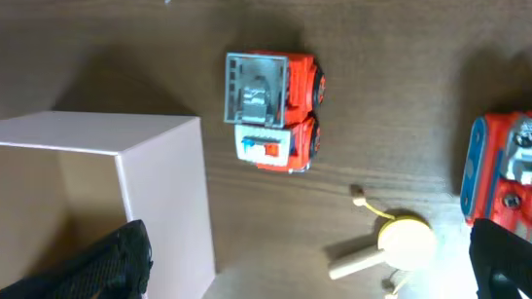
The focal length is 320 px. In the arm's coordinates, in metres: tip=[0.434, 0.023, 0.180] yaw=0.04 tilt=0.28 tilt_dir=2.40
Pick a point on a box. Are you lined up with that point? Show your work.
Box: pixel (95, 170)
Where the gripper would land: (346, 114)
Gap right in the picture ≈ -0.274 m
Gap up in the picture ≈ -0.077 m
Picture right, in the arm's axes = (cos(yaw), sin(yaw)) = (cos(0.04), sin(0.04)) = (0.999, 0.040)
Picture up, in the arm's axes = (-sin(yaw), cos(yaw)) = (-0.040, 0.999)
Move = gap right × picture right + gap up × picture up = -0.274 × (0.999, 0.040) + (-0.077) × (-0.040, 0.999) = (-0.271, -0.088) m
Goal = tip + move = (0.434, 0.023) + (-0.271, -0.088) = (0.163, -0.065) m
Distance to move = √((-0.271)² + (-0.088)²) = 0.285 m
Lined up (within 0.02 m)? 0.285 ≥ 0.02, so no
